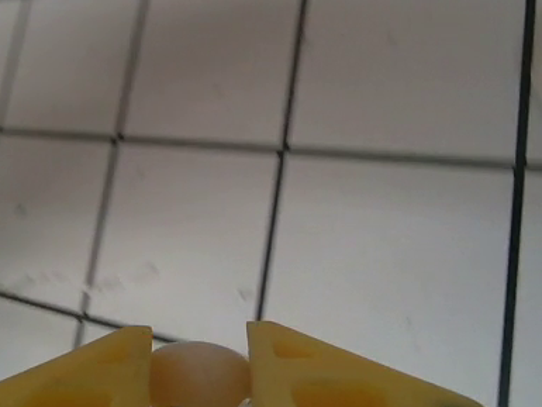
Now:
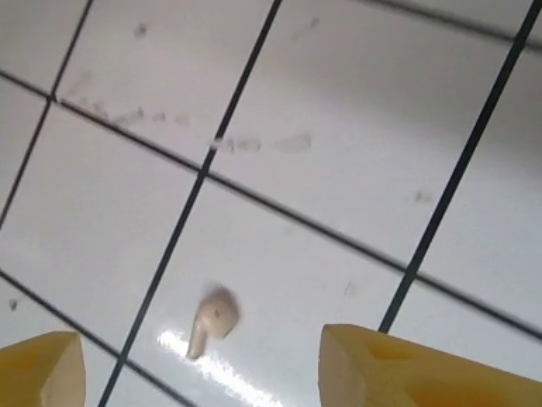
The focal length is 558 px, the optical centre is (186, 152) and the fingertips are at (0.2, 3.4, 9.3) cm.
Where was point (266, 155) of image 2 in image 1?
[128, 290]
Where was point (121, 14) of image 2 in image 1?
[7, 203]
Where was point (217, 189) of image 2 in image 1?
[96, 329]
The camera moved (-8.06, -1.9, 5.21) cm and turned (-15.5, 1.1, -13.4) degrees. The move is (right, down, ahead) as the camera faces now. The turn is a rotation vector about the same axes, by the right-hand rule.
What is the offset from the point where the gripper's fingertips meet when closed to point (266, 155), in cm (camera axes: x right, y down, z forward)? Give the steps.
In image 1: (128, 290)
Lens distortion: small
With the camera's turn undone = (128, 290) rotated by (15.5, -1.1, 13.4) degrees = (106, 120)
Disparity in x = 106 - 266 = -160 px
Pixels from centre = 106 - 186 = -80 px
Depth = (focal length · move right - pixels from centre · move ahead) / disparity = (558 · (-8.06) - (-80) · 5.21) / (-160) = (-4497.48 - (-416.8)) / (-160) = -4080.68 / (-160) = 25.5 cm
Right of the camera = (x - centre x) · depth / focal length = (266 - 186) · 25.5 / 558 = 3.7 cm
Down from the camera = (y - centre y) · depth / focal length = (155 - 152) · 25.5 / 558 = 0.1 cm
Offset = (right, down, depth) - fingertips = (3.7, 0.1, 25.5) - (0.2, 3.4, 9.3) = (3.5, -3.3, 16.2) cm
Between the fingers? no
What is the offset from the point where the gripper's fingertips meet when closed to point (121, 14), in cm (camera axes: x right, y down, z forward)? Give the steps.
In image 1: (7, 203)
Lens distortion: small
With the camera's turn undone = (7, 203) rotated by (15.5, -1.1, 13.4) degrees = (2, 6)
Disparity in x = 2 - 121 = -119 px
Pixels from centre = 2 - 186 = -184 px
Depth = (focal length · move right - pixels from centre · move ahead) / disparity = (558 · (-8.06) - (-184) · 5.21) / (-119) = (-4497.48 - (-958.64)) / (-119) = -3538.84 / (-119) = 29.7 cm
Right of the camera = (x - centre x) · depth / focal length = (121 - 186) · 29.7 / 558 = -3.5 cm
Down from the camera = (y - centre y) · depth / focal length = (14 - 152) · 29.7 / 558 = -7.3 cm
Offset = (right, down, depth) - fingertips = (-3.5, -7.3, 29.7) - (0.2, 3.4, 9.3) = (-3.7, -10.7, 20.4) cm
Between the fingers? no
